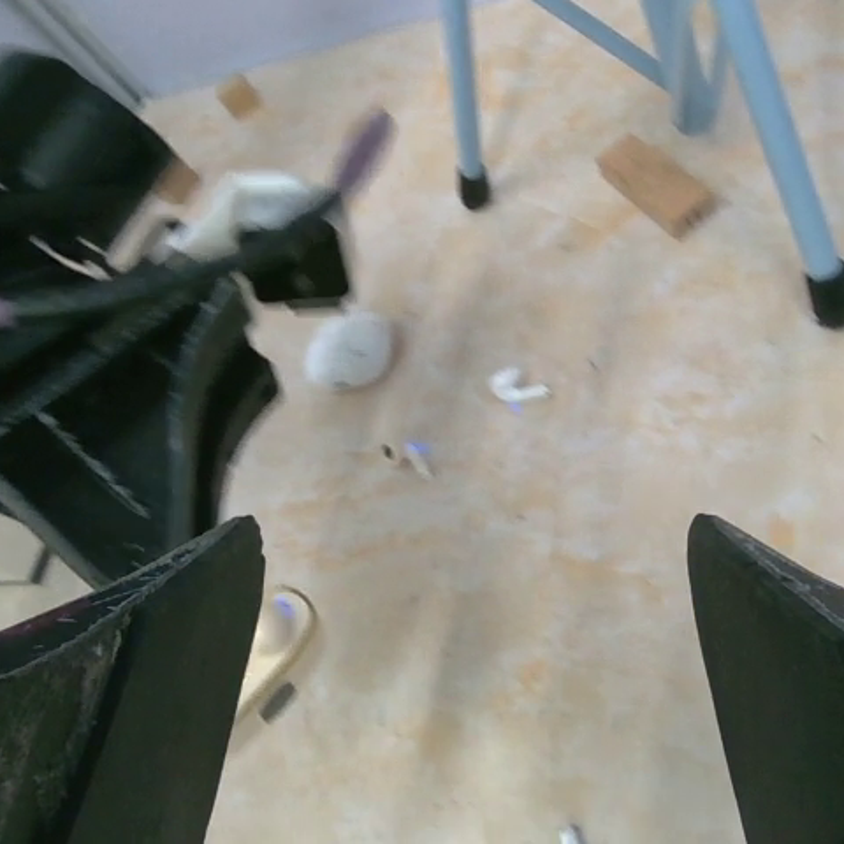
### width of the wooden block at (x=647, y=176) in millimetres? No need to be exact. Tell me briefly.
Roughly 32 mm.

### What depth does the camera see the wooden block at (x=647, y=176) at in millimetres? No need to be exact. Tell me briefly.
405 mm or so.

